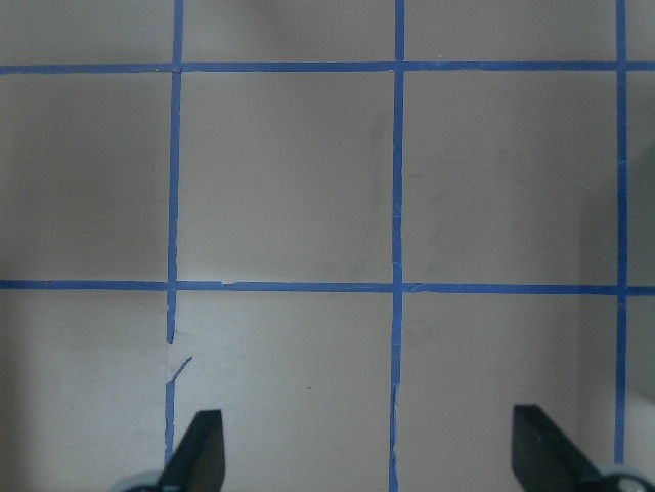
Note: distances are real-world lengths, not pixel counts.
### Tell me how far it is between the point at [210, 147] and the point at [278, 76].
4.3 inches.

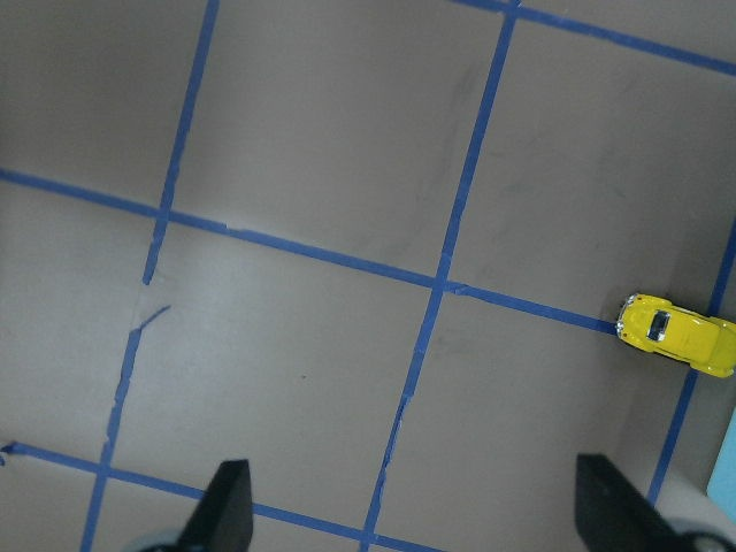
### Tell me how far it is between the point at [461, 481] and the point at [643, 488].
6.5 inches.

